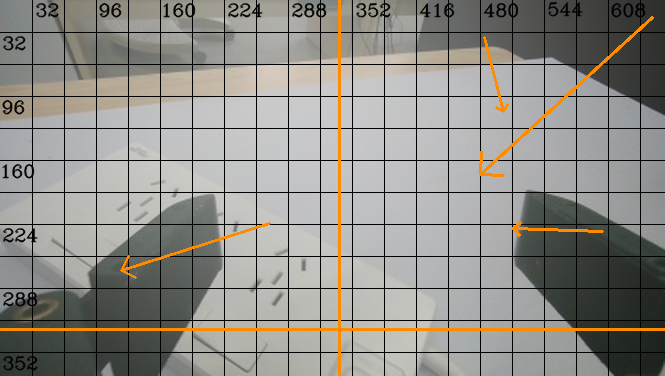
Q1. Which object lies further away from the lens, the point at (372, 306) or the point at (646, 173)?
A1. point at (646, 173)

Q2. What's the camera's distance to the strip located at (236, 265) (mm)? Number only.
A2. 171

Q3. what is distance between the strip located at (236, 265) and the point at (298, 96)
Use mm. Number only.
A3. 225

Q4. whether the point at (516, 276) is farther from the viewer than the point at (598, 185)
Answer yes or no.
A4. no

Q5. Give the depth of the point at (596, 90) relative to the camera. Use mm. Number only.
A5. 504

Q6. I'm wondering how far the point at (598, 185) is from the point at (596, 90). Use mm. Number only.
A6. 274

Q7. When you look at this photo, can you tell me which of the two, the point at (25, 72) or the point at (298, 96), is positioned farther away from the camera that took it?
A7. point at (25, 72)

